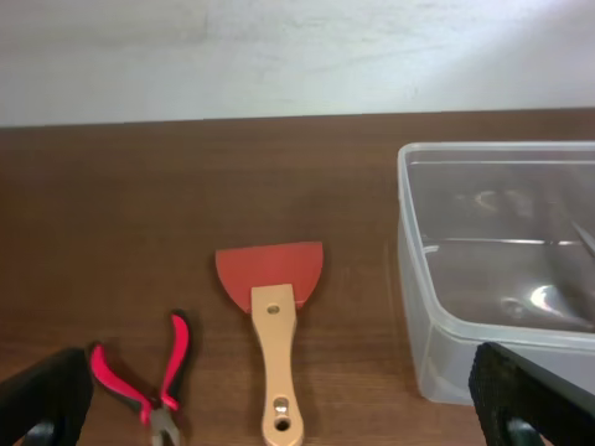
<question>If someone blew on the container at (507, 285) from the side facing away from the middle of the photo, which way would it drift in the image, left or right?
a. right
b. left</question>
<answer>b</answer>
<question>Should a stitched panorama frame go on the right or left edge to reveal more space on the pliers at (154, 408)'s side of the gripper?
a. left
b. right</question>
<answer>a</answer>
